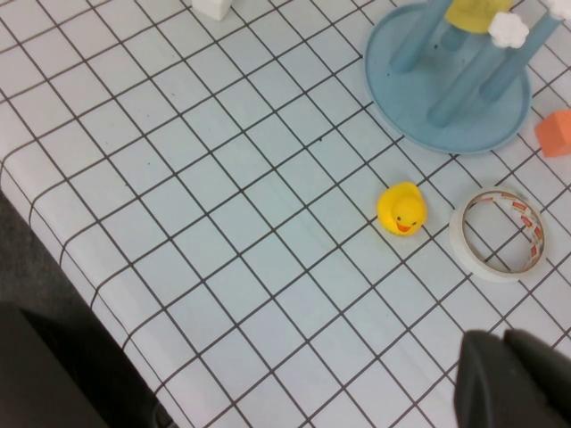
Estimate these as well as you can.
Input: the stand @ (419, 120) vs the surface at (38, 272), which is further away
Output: The surface at (38, 272)
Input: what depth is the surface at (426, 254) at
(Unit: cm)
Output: Around 50 centimetres
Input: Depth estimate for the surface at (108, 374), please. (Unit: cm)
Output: Around 111 centimetres
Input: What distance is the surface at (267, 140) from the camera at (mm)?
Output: Around 514 millimetres
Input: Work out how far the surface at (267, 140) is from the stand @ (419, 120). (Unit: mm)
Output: Around 159 millimetres
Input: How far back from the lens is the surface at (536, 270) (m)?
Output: Around 0.50 metres
